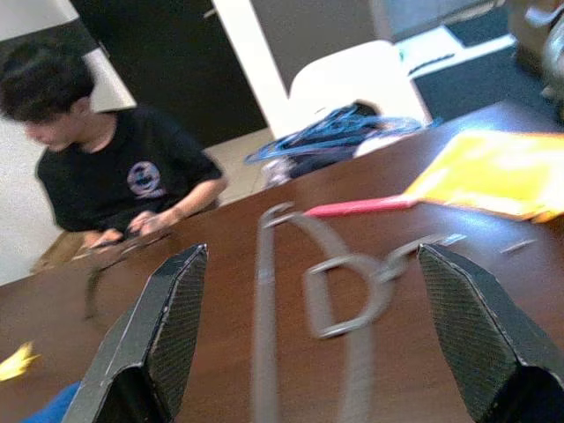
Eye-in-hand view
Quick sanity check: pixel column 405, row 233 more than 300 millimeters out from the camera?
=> Yep.
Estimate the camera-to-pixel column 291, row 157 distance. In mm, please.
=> 758
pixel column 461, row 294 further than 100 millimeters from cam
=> Nope.
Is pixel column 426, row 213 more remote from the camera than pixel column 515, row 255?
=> Yep.
